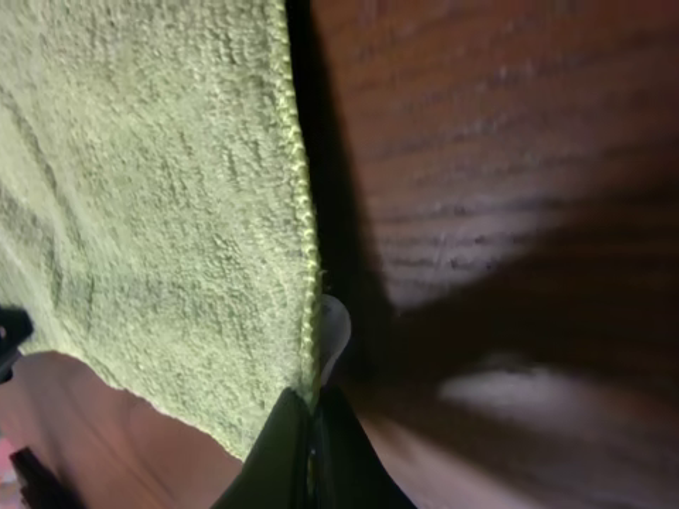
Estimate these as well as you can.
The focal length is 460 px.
Find the depth of the spot at pixel (218, 463).
Approximately 0.163 m.
Find the depth of the spot at pixel (58, 332).
Approximately 0.226 m.
Find the depth of the spot at pixel (412, 41).
Approximately 0.066 m.
Find the depth of the spot at pixel (367, 48).
Approximately 0.071 m.
Find the depth of the spot at pixel (229, 390).
Approximately 0.134 m.
Find the depth of the spot at pixel (27, 320).
Approximately 0.261 m.
Find the depth of the spot at pixel (470, 313).
Depth: 0.074 m.
